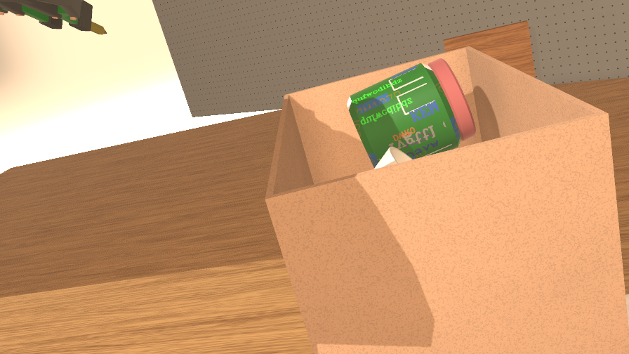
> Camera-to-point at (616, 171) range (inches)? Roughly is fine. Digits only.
94
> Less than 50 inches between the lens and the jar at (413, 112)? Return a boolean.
true
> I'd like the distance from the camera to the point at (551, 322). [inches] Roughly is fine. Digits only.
15
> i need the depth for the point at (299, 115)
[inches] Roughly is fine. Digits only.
25
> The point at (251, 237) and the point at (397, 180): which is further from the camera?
point at (251, 237)
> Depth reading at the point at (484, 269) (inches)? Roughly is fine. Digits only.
14
